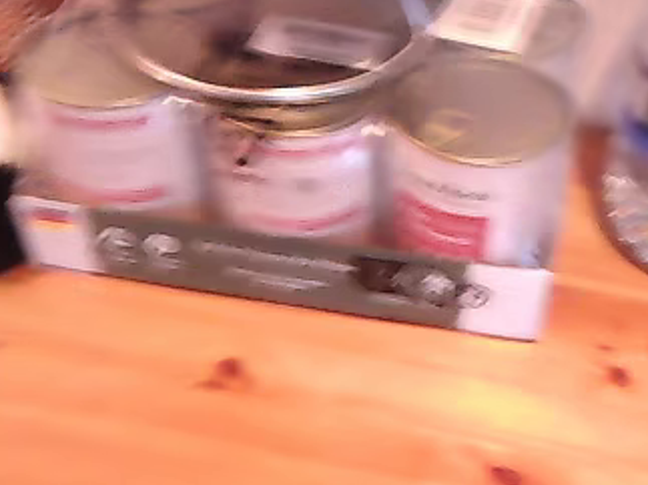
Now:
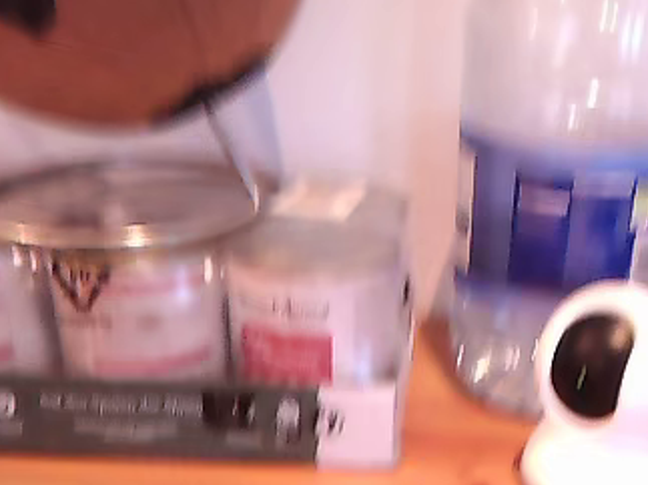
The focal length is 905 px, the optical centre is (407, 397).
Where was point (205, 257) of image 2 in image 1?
[364, 114]
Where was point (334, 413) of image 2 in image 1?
[481, 289]
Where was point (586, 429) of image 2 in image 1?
out of view
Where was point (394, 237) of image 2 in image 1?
[563, 85]
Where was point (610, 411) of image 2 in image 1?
out of view
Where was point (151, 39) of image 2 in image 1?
out of view
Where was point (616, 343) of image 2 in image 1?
out of view
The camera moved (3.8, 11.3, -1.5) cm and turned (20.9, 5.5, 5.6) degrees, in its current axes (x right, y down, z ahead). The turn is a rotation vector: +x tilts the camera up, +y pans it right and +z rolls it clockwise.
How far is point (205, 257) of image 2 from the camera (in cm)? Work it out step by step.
Match in image 1: (364, 114)
Lens distortion: small
Without the rotation = (364, 114) rotated by (-20.9, -5.5, -5.6) degrees = (269, 461)
Shift in y = 461 − 257 = 204 px
Pixels from centre = 461 − 397 = 64 px
Depth = (focal length × move down − pixels from centre × move ahead) ÷ shift = (905 × 11.3 − 64 × (-1.5)) ÷ 204 = (10226.5 − (-96)) ÷ 204 = 10322.5 ÷ 204 = 50.6 cm
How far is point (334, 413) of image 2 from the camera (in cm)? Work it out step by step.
Match in image 1: (481, 289)
Lens distortion: small
Without the rotation = (481, 289) rotated by (-20.9, -5.5, -5.6) degrees = (399, 621)
Shift in y = 621 − 413 = 208 px
Pixels from centre = 621 − 397 = 224 px
Depth = (focal length × move down − pixels from centre × move ahead) ÷ shift = (905 × 11.3 − 224 × (-1.5)) ÷ 208 = (10226.5 − (-336)) ÷ 208 = 10562.5 ÷ 208 = 50.8 cm
